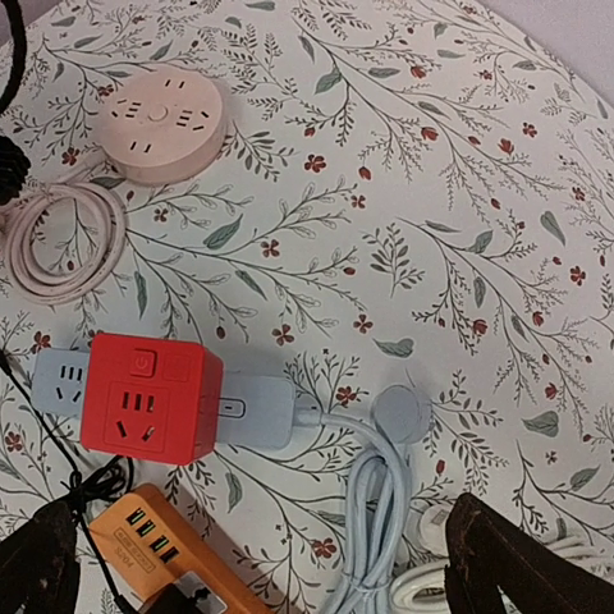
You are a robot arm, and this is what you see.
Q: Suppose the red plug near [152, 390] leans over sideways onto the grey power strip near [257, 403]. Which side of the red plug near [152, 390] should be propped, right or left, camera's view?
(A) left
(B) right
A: B
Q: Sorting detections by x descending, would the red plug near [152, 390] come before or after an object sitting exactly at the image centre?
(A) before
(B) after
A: B
